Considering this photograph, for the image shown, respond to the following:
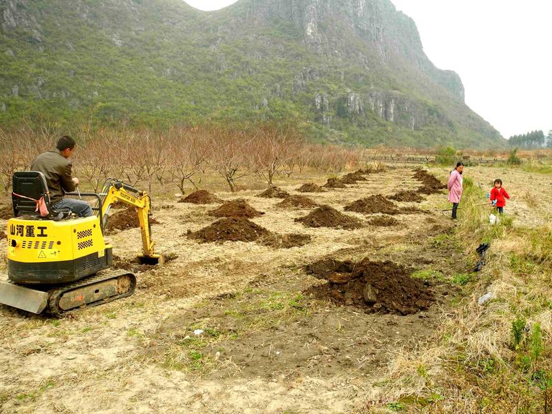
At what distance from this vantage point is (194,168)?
856 inches

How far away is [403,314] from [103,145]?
68.9 feet

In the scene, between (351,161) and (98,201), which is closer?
(98,201)

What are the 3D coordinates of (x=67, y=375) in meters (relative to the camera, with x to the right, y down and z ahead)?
(-2.43, 1.97, 4.71)

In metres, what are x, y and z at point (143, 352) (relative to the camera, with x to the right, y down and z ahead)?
(-1.73, 1.90, 5.27)

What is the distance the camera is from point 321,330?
583cm

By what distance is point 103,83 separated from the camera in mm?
66400

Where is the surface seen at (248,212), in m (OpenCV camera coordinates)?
(-1.06, 0.20, 15.41)

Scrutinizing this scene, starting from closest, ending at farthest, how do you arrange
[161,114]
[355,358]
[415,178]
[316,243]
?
[355,358] < [316,243] < [415,178] < [161,114]

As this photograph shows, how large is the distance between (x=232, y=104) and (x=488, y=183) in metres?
59.5

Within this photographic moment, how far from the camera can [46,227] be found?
574 centimetres

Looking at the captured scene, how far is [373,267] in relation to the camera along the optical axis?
7.55 m

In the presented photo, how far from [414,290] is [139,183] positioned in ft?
87.2

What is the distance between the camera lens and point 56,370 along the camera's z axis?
4.81 metres

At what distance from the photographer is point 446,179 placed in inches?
1133

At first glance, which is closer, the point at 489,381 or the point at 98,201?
the point at 489,381

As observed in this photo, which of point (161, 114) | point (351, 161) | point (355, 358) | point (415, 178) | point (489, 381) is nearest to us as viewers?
point (489, 381)

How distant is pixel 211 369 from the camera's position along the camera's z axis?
481 centimetres

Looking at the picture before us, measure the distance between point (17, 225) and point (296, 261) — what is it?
19.0ft

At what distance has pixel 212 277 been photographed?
8.58 meters

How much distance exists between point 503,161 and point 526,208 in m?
39.6

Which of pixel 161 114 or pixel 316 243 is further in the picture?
pixel 161 114

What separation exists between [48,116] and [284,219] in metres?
37.3
